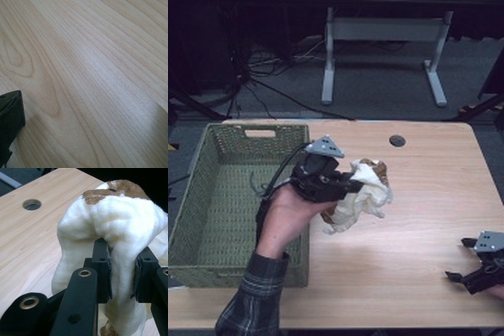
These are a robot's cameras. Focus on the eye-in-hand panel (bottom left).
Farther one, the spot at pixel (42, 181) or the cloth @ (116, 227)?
the spot at pixel (42, 181)
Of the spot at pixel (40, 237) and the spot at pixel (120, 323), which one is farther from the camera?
the spot at pixel (40, 237)
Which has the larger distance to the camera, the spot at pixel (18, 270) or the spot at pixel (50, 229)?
the spot at pixel (50, 229)
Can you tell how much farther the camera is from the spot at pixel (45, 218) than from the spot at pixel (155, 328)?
roughly 15.5 cm
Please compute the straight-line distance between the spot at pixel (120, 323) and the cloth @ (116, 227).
roughly 6.6 cm
